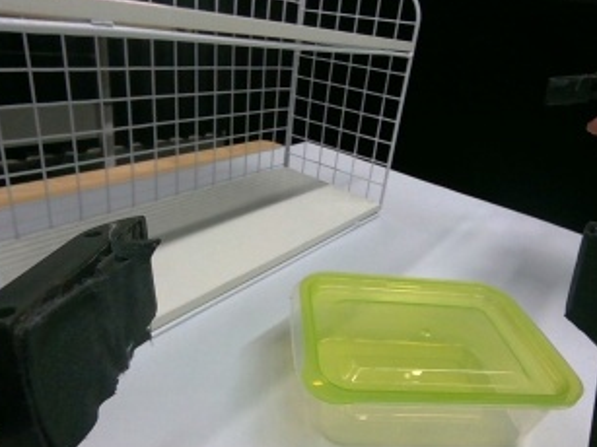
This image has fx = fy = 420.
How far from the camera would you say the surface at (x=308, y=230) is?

Somewhere near 16.8 in.

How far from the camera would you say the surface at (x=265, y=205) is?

Somewhere near 18.4 in.

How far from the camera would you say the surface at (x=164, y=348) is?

Somewhere near 11.0 in.

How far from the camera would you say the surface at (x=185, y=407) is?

Somewhere near 9.5 in.

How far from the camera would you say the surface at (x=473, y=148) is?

Somewhere near 29.1 in.

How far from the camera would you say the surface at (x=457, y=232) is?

Somewhere near 19.7 in.

